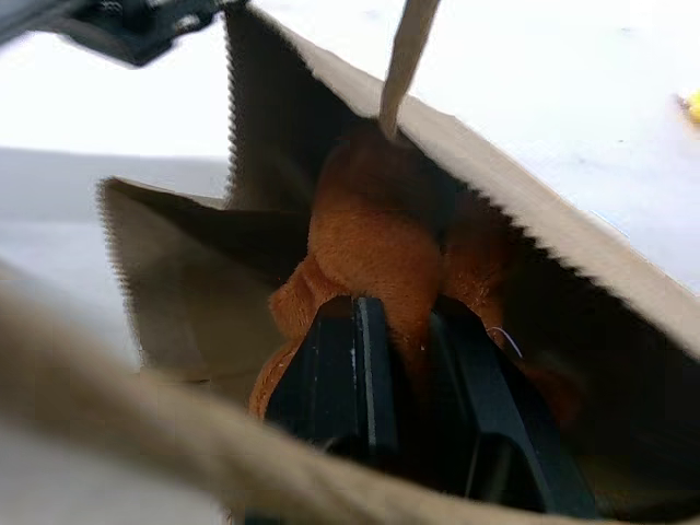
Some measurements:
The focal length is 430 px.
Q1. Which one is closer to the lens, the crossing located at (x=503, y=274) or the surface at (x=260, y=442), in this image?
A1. I can't find the crossing in this picture.

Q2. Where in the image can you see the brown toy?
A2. (x=372, y=245)

